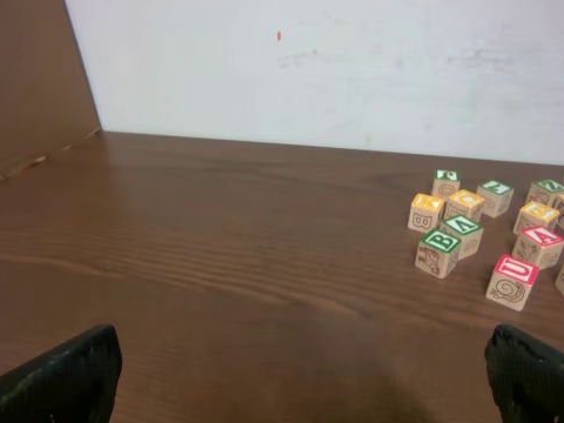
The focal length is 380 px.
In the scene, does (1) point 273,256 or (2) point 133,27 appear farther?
(2) point 133,27

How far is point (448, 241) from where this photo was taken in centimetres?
34.7

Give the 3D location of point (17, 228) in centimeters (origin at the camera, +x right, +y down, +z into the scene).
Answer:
(-30.5, 2.0, 45.1)

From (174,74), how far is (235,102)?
0.11m

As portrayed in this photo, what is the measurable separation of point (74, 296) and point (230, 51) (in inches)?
16.46

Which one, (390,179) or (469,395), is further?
(390,179)

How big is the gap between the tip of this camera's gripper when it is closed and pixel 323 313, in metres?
0.23

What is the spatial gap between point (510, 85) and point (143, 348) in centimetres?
54.8

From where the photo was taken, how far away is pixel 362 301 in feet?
1.08

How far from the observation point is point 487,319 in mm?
306

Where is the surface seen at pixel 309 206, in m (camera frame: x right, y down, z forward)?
(0.034, -0.006, 0.469)

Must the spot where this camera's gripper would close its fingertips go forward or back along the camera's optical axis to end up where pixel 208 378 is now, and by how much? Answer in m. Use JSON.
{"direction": "forward", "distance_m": 0.178}

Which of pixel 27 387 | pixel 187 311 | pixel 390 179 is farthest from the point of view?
pixel 390 179

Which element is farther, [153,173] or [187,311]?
[153,173]

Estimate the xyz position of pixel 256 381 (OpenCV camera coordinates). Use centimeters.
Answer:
(-1.8, 12.0, 27.0)

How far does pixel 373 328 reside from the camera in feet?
1.00

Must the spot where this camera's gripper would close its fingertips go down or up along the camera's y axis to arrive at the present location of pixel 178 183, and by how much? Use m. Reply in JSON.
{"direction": "up", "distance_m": 0.072}

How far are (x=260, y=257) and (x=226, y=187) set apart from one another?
0.16 m

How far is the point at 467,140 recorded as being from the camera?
56.3 cm

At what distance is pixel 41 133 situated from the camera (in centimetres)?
61.2

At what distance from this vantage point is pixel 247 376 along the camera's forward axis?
0.895 ft

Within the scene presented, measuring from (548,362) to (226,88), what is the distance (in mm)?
615

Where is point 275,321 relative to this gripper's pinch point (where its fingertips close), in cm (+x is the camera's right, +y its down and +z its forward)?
(-0.9, 5.7, 22.0)

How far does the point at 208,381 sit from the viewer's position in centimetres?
27.2

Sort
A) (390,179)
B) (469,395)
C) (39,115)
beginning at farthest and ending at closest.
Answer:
(39,115)
(390,179)
(469,395)

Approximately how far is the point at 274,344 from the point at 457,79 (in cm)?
44.7

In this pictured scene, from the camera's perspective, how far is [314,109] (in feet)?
1.98
